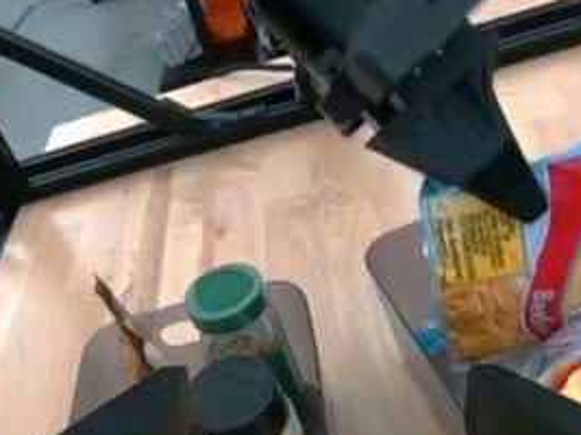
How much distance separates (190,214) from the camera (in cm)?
66.2

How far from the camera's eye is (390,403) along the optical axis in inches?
16.79

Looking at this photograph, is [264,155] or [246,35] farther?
[246,35]

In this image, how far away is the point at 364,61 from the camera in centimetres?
21.4

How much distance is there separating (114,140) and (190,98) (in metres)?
0.115

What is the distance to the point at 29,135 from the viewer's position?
2994mm

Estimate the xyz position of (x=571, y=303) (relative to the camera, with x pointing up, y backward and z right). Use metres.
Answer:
(-0.039, -0.317, 0.125)

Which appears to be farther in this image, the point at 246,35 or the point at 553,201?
the point at 246,35

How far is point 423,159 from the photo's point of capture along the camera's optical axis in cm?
28.0

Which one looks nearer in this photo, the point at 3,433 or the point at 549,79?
the point at 3,433

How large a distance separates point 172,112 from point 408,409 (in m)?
0.428

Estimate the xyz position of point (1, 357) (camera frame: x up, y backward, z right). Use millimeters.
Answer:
(-116, -564, -240)

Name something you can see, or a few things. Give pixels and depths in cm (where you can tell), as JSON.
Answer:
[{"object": "packet", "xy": [564, 249], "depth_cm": 29.9}, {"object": "clear grey bin", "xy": [414, 290]}]

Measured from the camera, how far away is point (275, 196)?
0.647 meters

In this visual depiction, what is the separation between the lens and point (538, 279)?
30.7cm

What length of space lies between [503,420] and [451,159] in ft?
0.644

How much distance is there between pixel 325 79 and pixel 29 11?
4575 mm

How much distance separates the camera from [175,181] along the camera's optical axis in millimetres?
719
